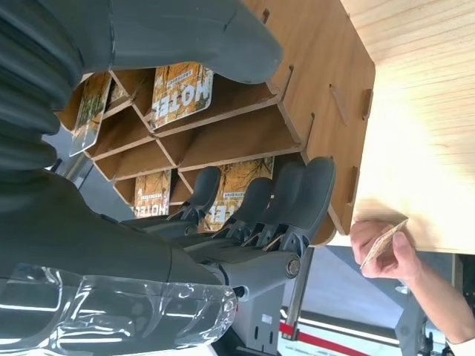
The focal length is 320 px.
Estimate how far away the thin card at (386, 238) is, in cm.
44.3
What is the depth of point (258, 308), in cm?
135.6
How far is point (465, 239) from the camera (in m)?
0.444
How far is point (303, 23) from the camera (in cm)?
16.2
